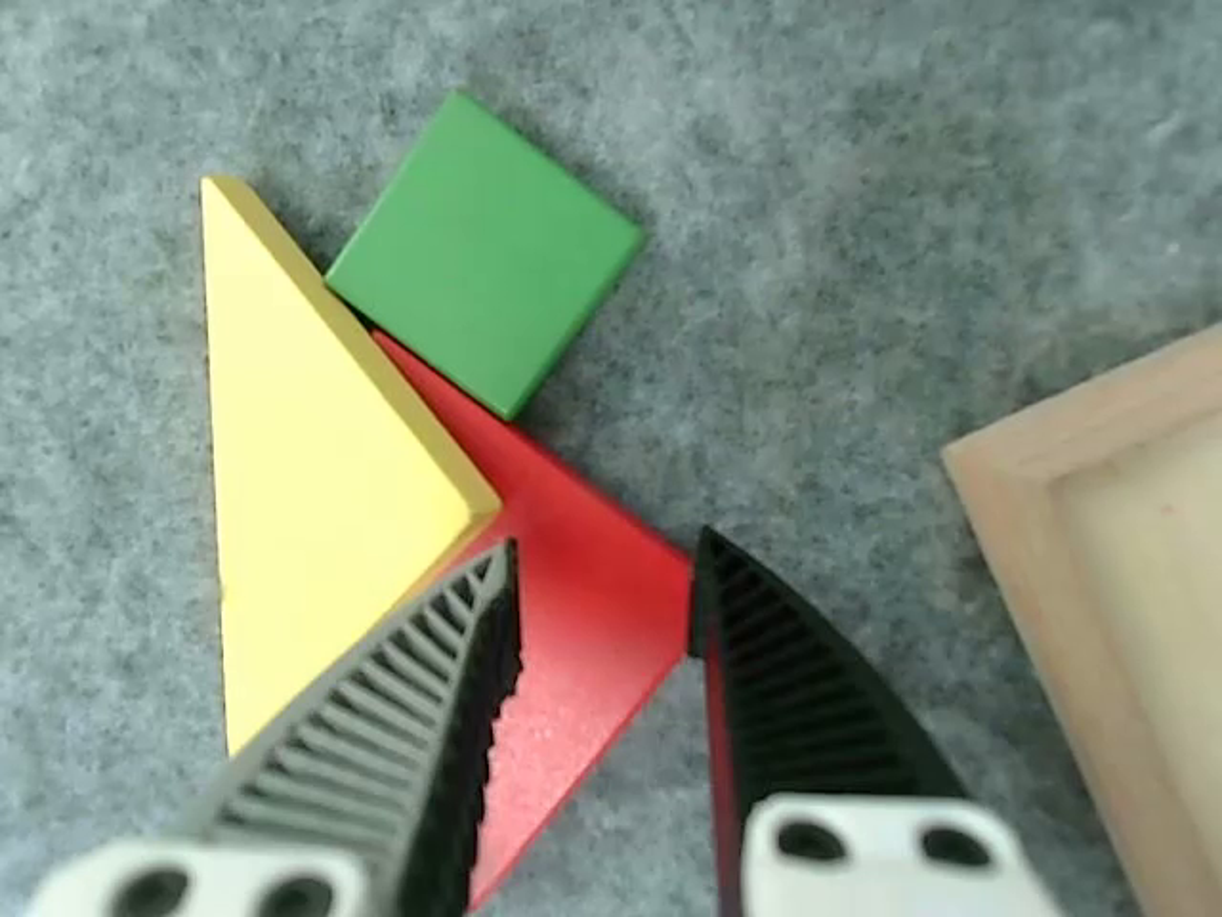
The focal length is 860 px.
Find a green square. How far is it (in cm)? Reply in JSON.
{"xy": [487, 251], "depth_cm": 12.8}
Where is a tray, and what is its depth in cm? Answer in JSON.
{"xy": [1089, 554], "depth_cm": 13.1}
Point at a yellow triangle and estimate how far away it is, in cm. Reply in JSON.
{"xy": [308, 480], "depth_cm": 12.9}
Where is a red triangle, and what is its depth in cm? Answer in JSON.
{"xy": [575, 669], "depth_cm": 13.3}
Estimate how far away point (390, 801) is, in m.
0.080
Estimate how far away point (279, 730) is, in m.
0.090
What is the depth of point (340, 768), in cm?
8.4
